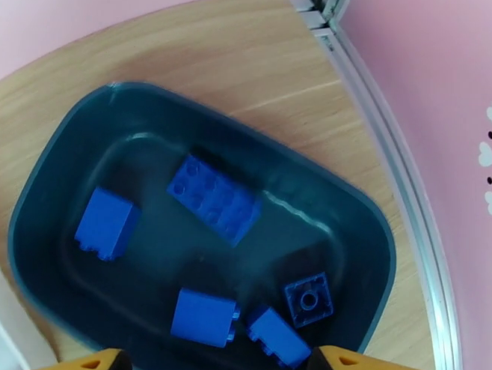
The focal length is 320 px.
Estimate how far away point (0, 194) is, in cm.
24.2
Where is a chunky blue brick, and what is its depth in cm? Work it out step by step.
Pixel: (220, 202)
Edge pixels: (179, 170), (250, 225)
Apparent size = sqrt((250 - 179)^2 + (225 - 170)^2) = 90 px
Real size: about 6.5 cm
Depth = focal length * real size / apparent size = 320 * 6.5 / 90 = 23.1 cm
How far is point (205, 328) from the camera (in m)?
0.20
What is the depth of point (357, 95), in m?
0.30
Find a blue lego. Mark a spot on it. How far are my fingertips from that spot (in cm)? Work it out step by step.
Where the fingertips would meet: at (221, 366), depth: about 9.0 cm
Blue lego: at (204, 317), depth: about 20.0 cm
Ahead = object depth - fingertip depth = 20.0 - 9.0 = 11.0 cm
Right of the fingertips: about -0.9 cm
Down from the fingertips: about 2.2 cm
Straight-line distance = sqrt(ahead^2 + right^2 + down^2) = sqrt(11.0^2 + (-0.9)^2 + 2.2^2) = 11.3 cm
